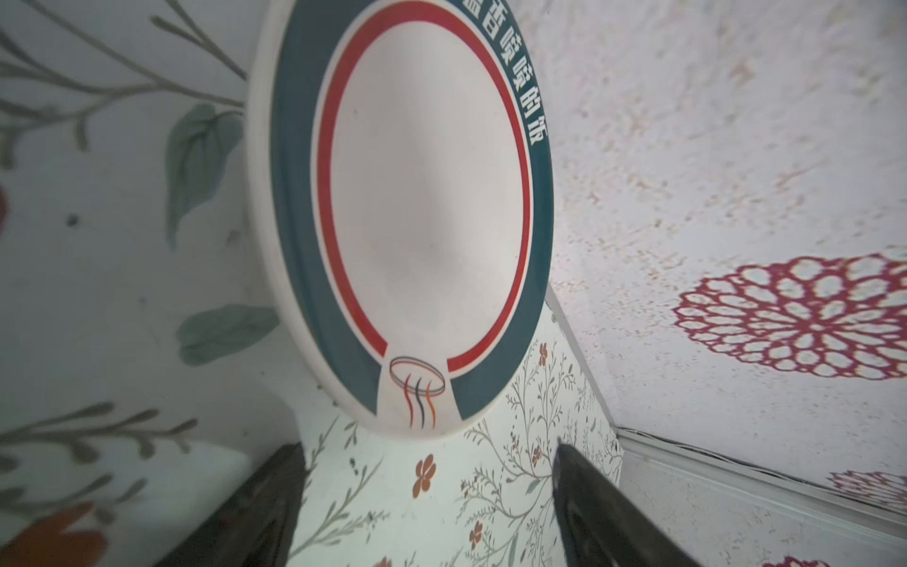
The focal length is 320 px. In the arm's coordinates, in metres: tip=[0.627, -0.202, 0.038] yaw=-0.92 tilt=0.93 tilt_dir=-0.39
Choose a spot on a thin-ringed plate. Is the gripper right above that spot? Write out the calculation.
Thin-ringed plate: at (411, 341)
Spot straight below the gripper: (355, 427)
Gap right in the image ≈ 0.018 m
Gap up in the image ≈ 0.027 m
Image right, in the arm's axes = (cos(yaw), sin(yaw)) = (cos(-0.92), sin(-0.92)) = (0.606, -0.796)
Image up, in the arm's axes = (-sin(yaw), cos(yaw)) = (0.796, 0.606)
Move = gap right × image right + gap up × image up = 0.018 × (0.606, -0.796) + 0.027 × (0.796, 0.606) = (0.032, 0.002) m
Target = tip + move = (0.627, -0.202) + (0.032, 0.002) = (0.659, -0.200) m
Distance to move = √(0.032² + 0.002²) = 0.032 m
Lined up (within 0.02 m)? 0.032 ≥ 0.02, so no
